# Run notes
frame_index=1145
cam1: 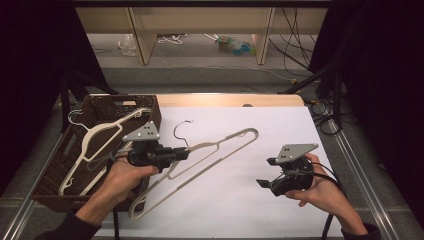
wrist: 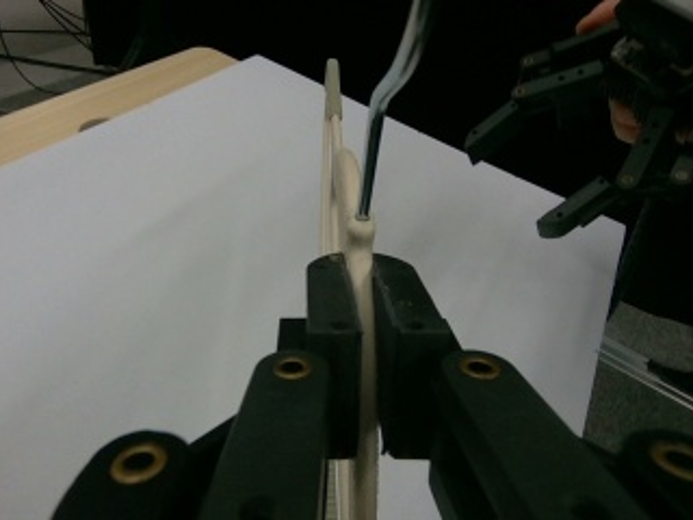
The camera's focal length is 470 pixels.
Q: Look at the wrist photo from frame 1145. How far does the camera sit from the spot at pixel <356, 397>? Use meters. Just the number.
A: 0.079
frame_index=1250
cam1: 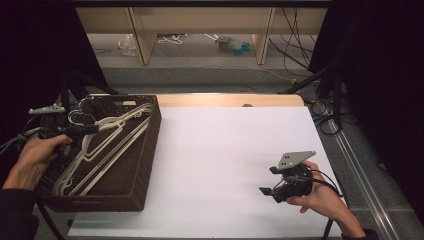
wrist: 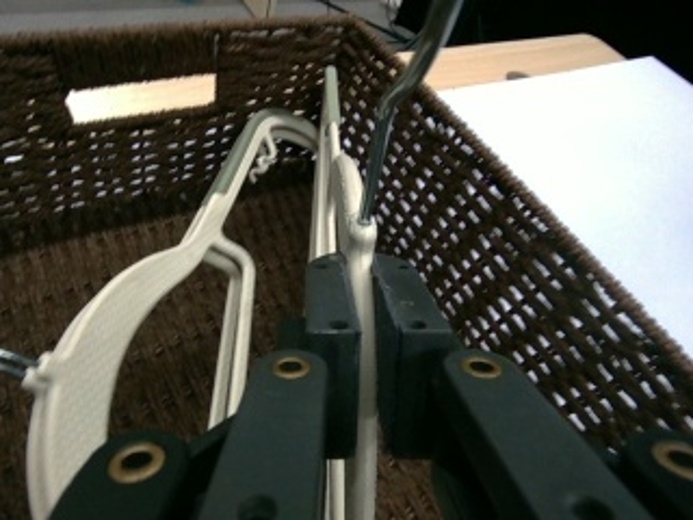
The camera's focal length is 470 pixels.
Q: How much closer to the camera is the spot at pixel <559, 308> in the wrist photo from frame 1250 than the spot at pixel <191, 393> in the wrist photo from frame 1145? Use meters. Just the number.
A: 0.069
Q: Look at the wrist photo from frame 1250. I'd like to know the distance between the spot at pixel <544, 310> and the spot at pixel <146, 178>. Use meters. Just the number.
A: 0.232
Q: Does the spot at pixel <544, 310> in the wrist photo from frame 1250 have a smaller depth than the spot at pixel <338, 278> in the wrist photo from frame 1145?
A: No
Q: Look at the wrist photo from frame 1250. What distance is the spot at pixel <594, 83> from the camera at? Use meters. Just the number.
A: 0.588
